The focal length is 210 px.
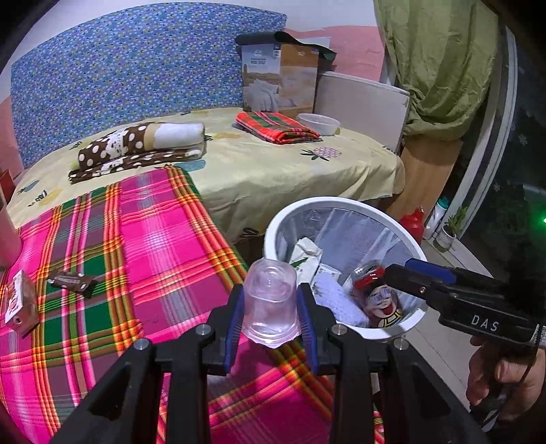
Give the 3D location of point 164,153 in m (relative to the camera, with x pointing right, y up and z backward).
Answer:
(-0.331, 0.260, -0.570)

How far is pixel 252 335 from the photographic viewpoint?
113 mm

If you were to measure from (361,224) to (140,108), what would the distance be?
132.0cm

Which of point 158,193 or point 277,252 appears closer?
point 277,252

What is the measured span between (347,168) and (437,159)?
53.9 cm

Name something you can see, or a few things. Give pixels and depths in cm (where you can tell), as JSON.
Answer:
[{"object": "cardboard box", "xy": [280, 82], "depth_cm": 89.2}, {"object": "clear plastic cup", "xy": [271, 304]}, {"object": "brown wrapper", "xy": [73, 281]}, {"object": "red plaid cloth", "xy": [273, 126], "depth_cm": 78.5}, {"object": "folded dotted blanket", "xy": [143, 143], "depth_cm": 52.5}, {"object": "small carton", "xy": [19, 304]}]

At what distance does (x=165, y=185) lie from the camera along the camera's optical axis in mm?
335

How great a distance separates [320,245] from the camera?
0.38 meters

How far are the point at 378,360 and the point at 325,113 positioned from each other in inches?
55.44

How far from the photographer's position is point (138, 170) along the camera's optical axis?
1.744 ft

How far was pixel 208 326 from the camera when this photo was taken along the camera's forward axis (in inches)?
3.09

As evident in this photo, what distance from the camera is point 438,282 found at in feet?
0.35

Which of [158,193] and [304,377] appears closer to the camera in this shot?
[304,377]

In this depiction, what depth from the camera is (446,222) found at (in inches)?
31.43

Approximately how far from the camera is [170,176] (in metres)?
0.36

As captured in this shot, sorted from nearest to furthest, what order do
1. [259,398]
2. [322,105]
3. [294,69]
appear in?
1. [259,398]
2. [294,69]
3. [322,105]

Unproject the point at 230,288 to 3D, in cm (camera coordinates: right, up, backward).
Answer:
(-4.0, -5.2, -20.3)

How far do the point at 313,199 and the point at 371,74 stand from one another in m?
1.08
